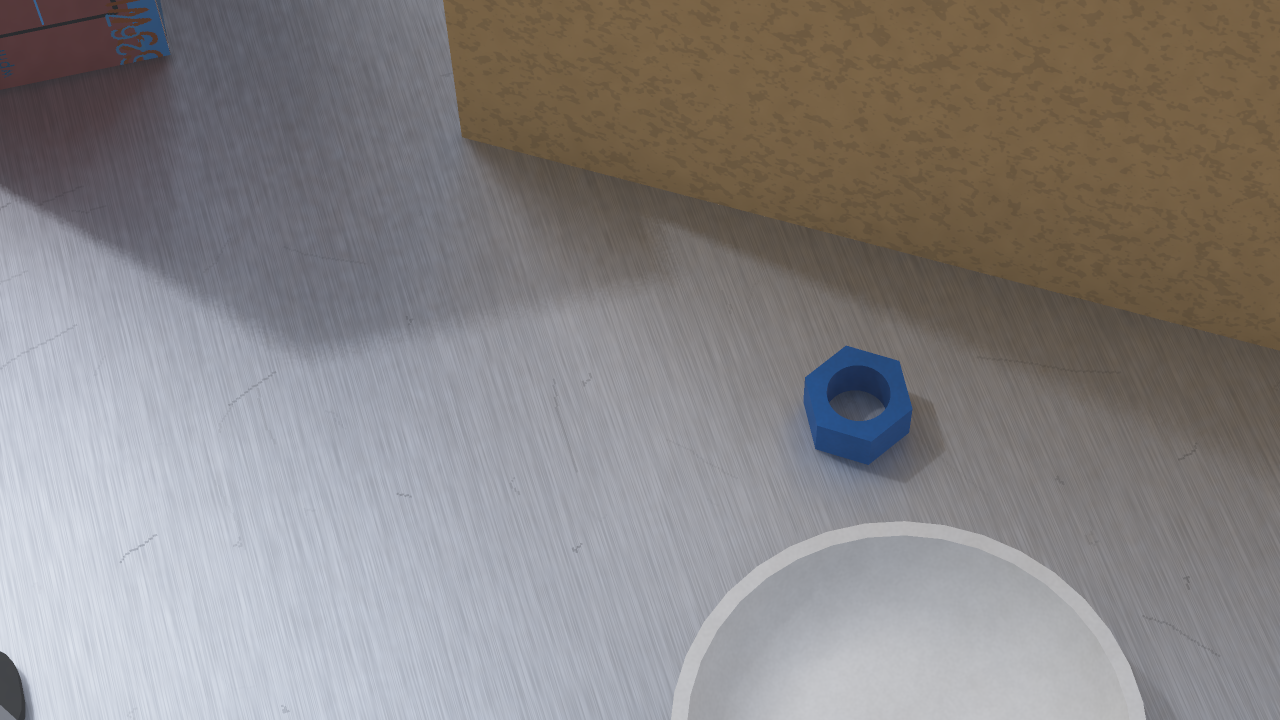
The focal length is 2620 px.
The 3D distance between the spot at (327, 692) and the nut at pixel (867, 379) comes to 12.4 cm.
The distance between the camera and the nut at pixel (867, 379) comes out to 52.6 cm.
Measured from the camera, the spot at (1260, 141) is 47.8 cm away.
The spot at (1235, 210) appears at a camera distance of 49.8 cm.
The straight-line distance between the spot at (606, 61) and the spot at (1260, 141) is 12.9 cm.
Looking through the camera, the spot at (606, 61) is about 52.2 cm away.
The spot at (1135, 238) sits 51.6 cm from the camera.
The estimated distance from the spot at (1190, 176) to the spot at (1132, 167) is 1.1 cm.
